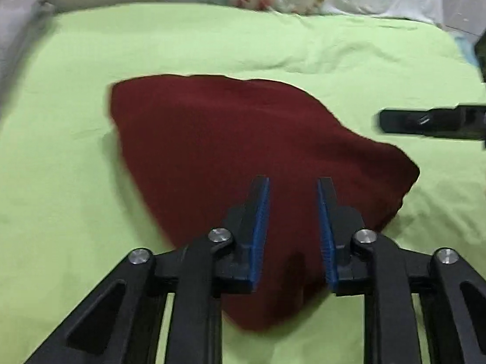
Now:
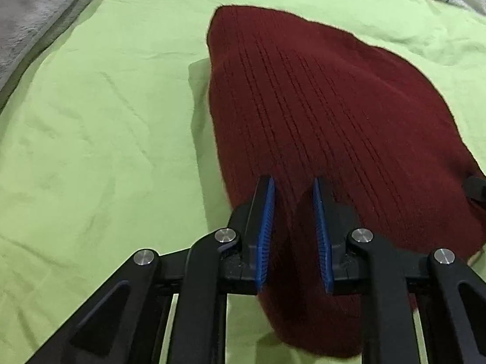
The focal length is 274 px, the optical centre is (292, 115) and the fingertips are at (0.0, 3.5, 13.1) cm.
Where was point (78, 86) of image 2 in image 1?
[18, 177]
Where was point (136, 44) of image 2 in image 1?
[53, 131]
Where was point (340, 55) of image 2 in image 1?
[219, 98]
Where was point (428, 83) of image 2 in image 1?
[307, 96]
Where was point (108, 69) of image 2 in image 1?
[37, 158]
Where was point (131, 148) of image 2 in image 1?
[76, 217]
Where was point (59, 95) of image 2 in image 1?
[4, 189]
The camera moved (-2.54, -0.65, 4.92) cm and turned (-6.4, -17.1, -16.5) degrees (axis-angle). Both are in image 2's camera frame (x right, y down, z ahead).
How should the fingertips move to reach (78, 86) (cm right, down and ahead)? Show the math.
Match in image 1: (18, 177)
Lens distortion: too large to triangulate
Depth by eye ~ 19.2 cm
Right of the camera ~ -19.5 cm
Down from the camera ~ -2.6 cm
Offset = (right, down, depth) - fingertips = (-19.5, -2.6, 19.2) - (0.0, 3.5, 13.1) = (-19.5, -6.1, 6.1) cm
Between the fingers? no
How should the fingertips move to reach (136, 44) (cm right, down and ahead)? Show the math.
Match in image 1: (53, 131)
Lens distortion: too large to triangulate
Depth by eye ~ 24.0 cm
Right of the camera ~ -16.0 cm
Down from the camera ~ -7.3 cm
Offset = (right, down, depth) - fingertips = (-16.0, -7.3, 24.0) - (0.0, 3.5, 13.1) = (-16.0, -10.8, 10.9) cm
Between the fingers? no
